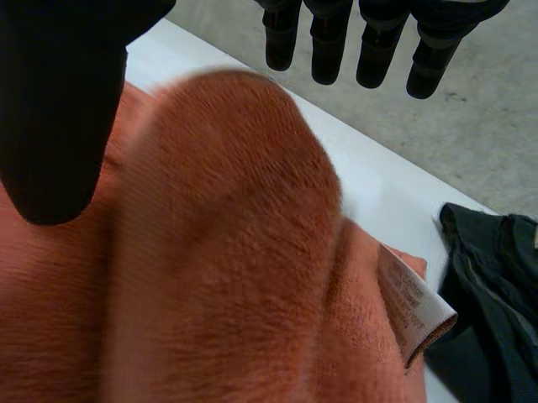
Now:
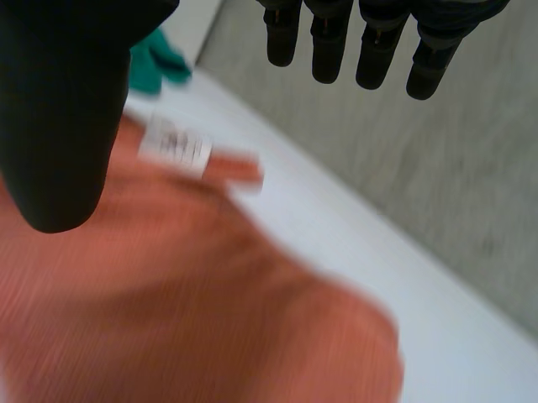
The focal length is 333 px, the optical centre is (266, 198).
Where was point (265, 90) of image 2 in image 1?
out of view
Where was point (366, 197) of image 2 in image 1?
[195, 29]
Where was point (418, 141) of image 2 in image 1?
out of view
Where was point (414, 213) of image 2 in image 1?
[245, 33]
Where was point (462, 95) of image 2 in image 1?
out of view
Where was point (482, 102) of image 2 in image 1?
out of view
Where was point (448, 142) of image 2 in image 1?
out of view
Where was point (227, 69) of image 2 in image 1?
out of view
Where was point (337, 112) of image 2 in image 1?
out of view
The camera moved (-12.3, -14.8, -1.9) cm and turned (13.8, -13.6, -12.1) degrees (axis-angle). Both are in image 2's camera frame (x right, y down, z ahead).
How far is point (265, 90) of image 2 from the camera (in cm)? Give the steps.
In image 1: out of view, so can't triangulate
Estimated depth ≈ 76.6 cm
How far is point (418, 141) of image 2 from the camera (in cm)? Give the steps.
In image 1: out of view, so can't triangulate
Estimated depth ≈ 57.8 cm
